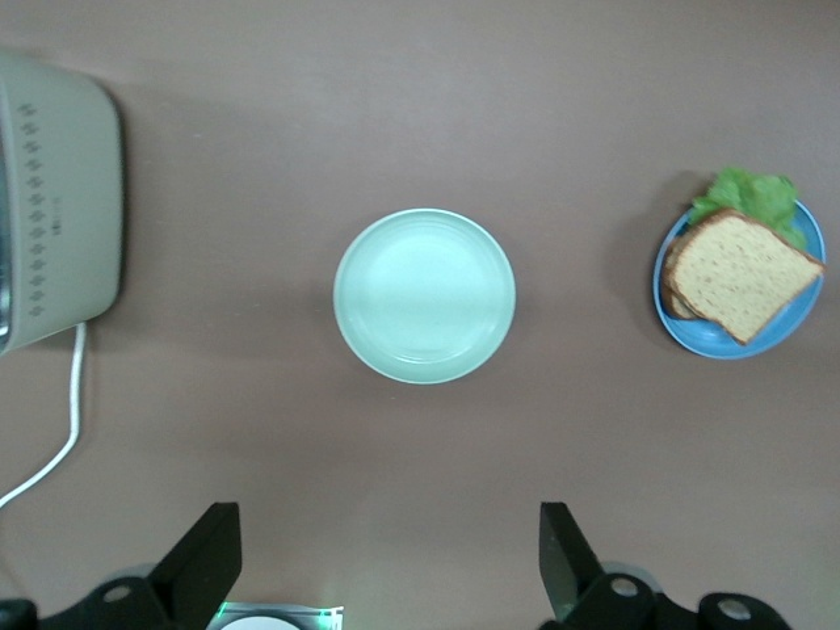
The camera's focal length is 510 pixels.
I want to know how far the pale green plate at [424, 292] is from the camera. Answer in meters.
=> 0.58 m
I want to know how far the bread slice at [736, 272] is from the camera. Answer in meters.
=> 0.54 m
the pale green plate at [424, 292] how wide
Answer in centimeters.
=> 20 cm
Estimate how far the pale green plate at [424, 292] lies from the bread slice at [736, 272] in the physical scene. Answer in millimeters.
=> 338 mm
